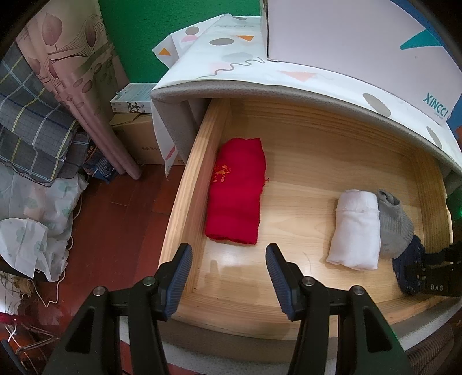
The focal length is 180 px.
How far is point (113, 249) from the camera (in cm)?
55.3
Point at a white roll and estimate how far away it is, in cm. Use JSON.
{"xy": [355, 245], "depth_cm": 15.4}
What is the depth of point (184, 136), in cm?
19.6
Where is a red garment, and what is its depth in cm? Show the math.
Position in the image: (238, 176)
Edges: (210, 185), (261, 192)
Span in pixels = √((261 - 210)² + (192 - 185)²) = 51 px
Actual span ≈ 5.9 cm
Distance from the camera = focal length × actual span / span in pixels = 180 × 5.9 / 51 = 20.8 cm
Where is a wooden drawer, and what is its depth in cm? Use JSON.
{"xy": [320, 154], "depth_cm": 24.5}
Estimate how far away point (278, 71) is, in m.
0.12
